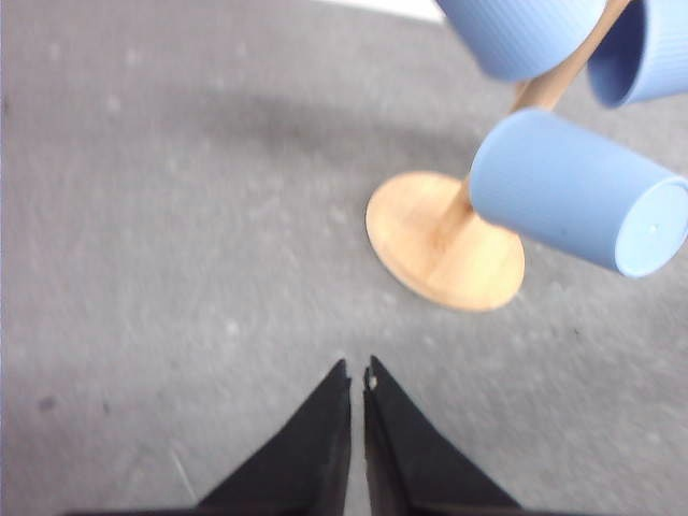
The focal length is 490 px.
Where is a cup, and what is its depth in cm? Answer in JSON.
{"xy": [553, 182], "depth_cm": 28.2}
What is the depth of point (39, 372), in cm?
27.5
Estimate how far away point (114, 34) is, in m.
0.487
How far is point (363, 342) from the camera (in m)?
0.354
